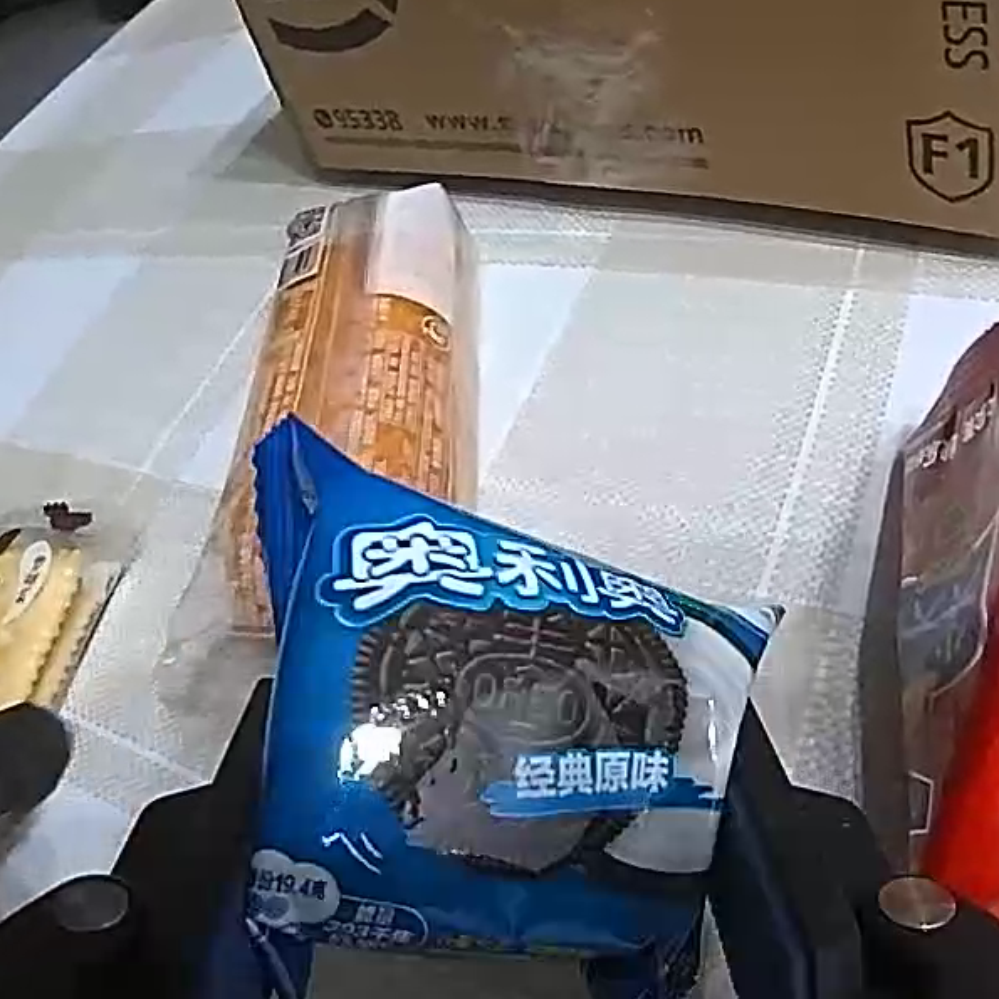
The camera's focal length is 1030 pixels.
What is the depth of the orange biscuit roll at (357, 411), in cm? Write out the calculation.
Physical span ≈ 4.6 cm
Edge pixels: (244, 411), (475, 411)
Apparent span = 475 - 244 = 231 px
Distance = focal length · physical span / apparent span = 1030 · 4.6 / 231 = 20.5 cm
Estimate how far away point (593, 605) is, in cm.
10.4
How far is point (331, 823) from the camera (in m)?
0.091
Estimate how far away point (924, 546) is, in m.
0.139
